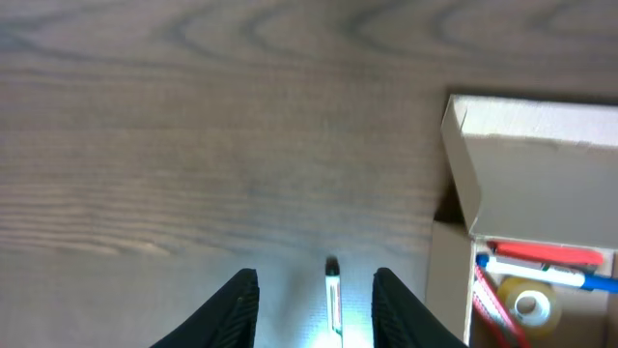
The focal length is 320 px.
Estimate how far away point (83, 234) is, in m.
0.362
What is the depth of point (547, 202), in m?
0.261
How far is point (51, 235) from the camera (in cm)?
36.5
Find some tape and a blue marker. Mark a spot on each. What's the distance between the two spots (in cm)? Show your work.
Tape: pixel (528, 299), depth ≈ 31.7 cm
Blue marker: pixel (500, 265), depth ≈ 29.9 cm
Gap across the image ≈ 5.7 cm
Depth gap = 31.7 − 29.9 = 1.8 cm
Total distance = √(gap across the image² + depth gap²) = √(5.7² + 1.8²) = 6.0 cm
